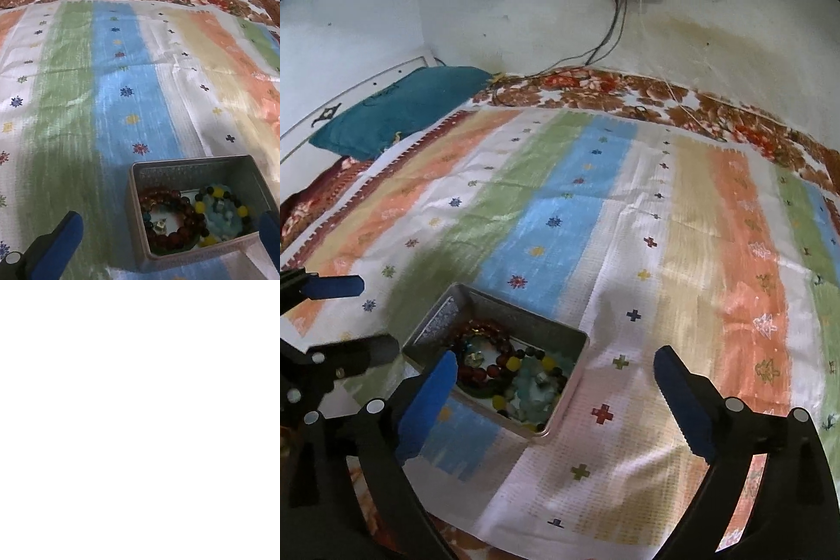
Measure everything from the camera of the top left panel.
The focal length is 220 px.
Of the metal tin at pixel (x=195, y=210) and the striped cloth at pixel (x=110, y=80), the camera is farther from the striped cloth.
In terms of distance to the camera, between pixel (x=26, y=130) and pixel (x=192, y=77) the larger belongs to pixel (x=192, y=77).
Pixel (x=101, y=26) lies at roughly 49.0 centimeters from the camera.
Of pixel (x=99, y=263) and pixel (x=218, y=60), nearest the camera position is pixel (x=99, y=263).
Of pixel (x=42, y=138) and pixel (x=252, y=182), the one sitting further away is pixel (x=42, y=138).
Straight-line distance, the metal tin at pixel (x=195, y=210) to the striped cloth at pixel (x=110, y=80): 25.9 centimeters.
